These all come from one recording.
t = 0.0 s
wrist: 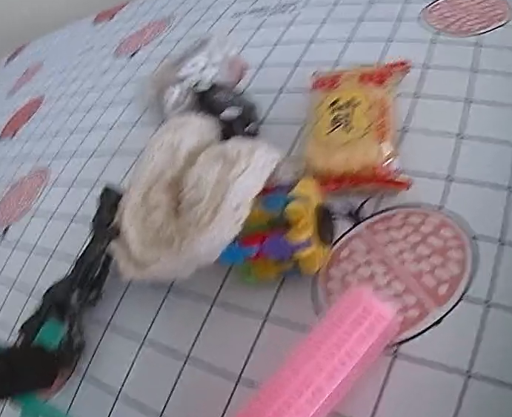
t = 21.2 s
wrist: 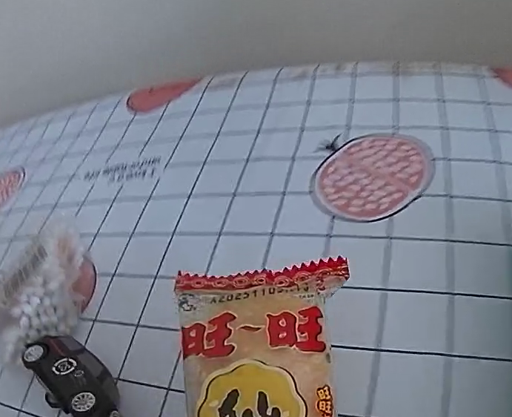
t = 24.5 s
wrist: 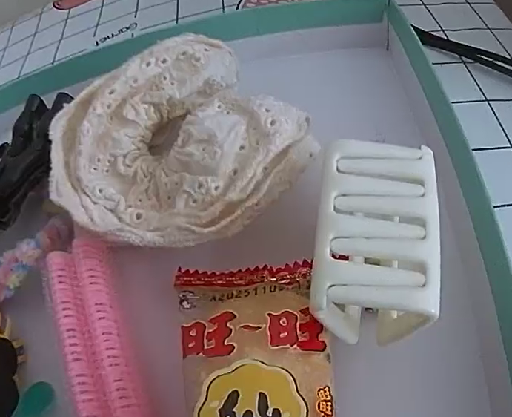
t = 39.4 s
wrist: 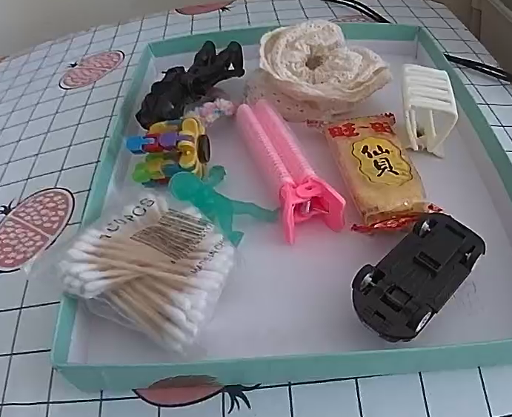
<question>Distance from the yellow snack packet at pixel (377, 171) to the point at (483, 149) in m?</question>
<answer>0.086</answer>
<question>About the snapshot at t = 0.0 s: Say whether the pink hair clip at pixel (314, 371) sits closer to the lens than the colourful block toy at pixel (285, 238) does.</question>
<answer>yes</answer>
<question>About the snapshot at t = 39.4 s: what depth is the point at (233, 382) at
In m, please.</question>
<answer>0.181</answer>
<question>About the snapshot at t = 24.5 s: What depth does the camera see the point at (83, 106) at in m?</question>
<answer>0.146</answer>
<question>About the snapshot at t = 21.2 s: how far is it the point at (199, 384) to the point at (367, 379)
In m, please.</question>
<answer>0.084</answer>
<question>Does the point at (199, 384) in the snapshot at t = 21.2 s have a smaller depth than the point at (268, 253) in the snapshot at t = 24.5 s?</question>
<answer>yes</answer>
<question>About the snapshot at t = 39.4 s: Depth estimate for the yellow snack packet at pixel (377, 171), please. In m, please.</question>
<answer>0.229</answer>
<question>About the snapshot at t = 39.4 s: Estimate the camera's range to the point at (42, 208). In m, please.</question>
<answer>0.287</answer>
